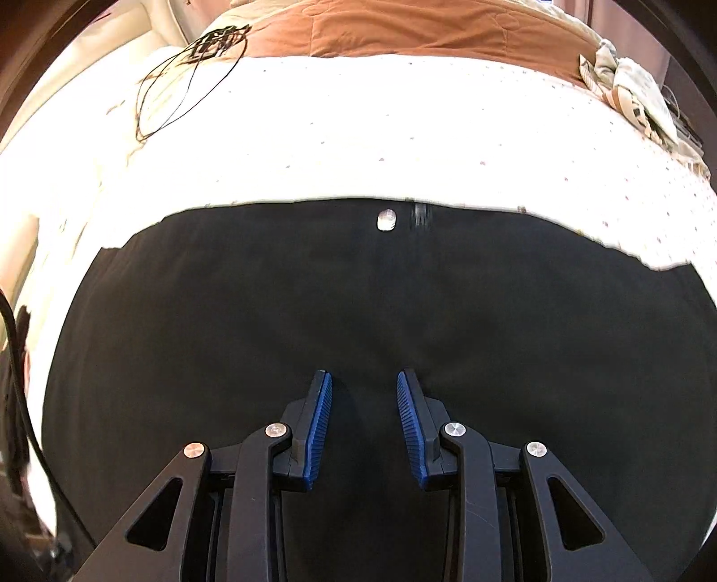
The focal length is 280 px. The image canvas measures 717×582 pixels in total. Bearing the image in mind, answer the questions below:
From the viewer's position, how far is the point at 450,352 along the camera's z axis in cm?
11.0

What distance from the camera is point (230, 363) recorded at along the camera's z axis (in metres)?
0.12

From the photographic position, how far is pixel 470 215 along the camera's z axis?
0.443ft

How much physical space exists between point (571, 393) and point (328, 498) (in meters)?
0.11

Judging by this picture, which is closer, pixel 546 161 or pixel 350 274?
pixel 350 274

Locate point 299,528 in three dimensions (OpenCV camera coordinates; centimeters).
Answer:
(-2.7, 9.3, 8.7)

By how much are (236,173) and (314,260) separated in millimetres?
174

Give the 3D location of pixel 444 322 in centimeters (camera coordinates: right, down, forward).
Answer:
(3.5, 0.6, 11.6)

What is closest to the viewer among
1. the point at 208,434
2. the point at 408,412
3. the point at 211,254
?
the point at 408,412

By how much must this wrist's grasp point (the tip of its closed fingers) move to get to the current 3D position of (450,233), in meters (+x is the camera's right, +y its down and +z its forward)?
(0.043, -0.075, 0.003)

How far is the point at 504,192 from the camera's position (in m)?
0.17

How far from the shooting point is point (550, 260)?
11.8cm

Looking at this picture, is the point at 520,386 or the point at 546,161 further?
the point at 546,161

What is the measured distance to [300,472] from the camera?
61 mm

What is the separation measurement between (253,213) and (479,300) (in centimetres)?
13.2

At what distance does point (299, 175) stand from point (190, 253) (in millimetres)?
113

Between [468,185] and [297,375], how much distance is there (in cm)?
17.1

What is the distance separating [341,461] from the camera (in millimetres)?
98

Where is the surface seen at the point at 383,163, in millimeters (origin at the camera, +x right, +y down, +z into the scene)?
(17, -117, 199)

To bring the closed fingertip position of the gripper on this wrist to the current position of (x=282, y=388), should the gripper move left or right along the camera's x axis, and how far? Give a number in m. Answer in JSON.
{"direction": "left", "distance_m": 0.036}

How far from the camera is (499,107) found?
232mm

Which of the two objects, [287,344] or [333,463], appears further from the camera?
[287,344]

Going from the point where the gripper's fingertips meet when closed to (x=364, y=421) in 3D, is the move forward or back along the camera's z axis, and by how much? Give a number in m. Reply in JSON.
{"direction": "back", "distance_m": 0.025}

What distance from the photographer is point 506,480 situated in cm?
6.1

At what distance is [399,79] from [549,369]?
39.2 centimetres

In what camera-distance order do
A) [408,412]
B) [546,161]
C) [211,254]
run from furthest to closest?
[546,161] > [211,254] > [408,412]

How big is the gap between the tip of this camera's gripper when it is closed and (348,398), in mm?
22
